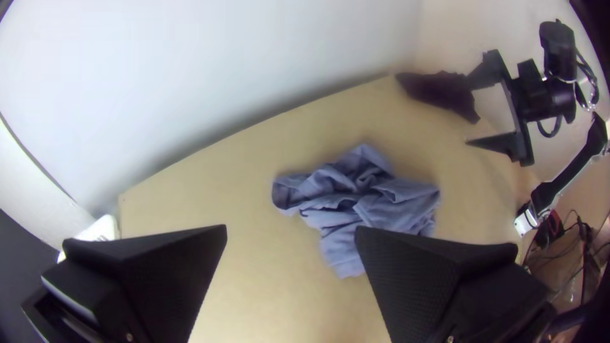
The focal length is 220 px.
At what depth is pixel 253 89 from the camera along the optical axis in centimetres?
71.6

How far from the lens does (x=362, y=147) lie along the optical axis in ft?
1.570

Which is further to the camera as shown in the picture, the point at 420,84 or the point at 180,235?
the point at 420,84

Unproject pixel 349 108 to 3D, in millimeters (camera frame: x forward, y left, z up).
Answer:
(608, -177, 198)

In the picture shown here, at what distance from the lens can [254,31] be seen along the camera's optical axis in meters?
0.555

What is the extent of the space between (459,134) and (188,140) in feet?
3.016

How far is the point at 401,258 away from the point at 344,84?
3.116 feet

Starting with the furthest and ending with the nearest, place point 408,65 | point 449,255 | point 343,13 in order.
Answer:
point 408,65
point 343,13
point 449,255

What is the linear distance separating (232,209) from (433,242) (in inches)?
17.07

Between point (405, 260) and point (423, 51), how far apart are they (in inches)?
52.65

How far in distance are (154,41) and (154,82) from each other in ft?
0.424

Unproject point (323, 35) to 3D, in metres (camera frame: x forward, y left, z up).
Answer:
(0.664, -0.120, 0.500)

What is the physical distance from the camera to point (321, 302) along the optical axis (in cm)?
33.1

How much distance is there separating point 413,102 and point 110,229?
98.1 centimetres

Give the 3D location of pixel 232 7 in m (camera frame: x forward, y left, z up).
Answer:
(0.468, 0.162, 0.475)

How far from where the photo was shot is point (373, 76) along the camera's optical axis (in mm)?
935

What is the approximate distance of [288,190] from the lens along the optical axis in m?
0.443

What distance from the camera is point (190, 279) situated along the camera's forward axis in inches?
2.73

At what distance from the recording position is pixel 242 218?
0.441 meters

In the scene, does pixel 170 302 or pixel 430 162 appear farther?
pixel 430 162

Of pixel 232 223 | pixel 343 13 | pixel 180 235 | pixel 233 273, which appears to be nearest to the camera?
pixel 180 235

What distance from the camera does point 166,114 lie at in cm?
61.8
